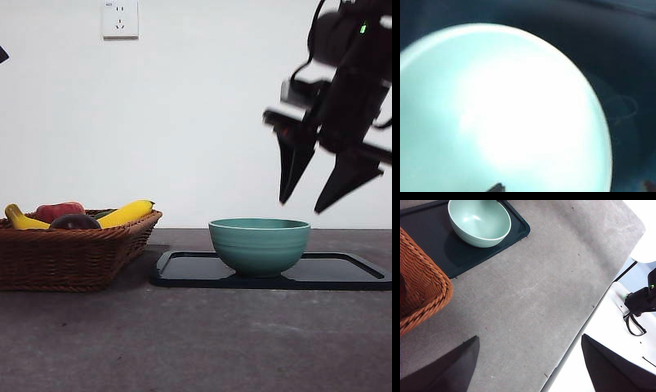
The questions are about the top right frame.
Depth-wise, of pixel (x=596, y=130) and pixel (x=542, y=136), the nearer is pixel (x=596, y=130).
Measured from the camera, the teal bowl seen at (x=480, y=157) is 21 cm away.
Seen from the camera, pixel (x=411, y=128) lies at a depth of 19 cm.
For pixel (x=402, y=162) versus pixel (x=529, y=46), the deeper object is pixel (x=402, y=162).
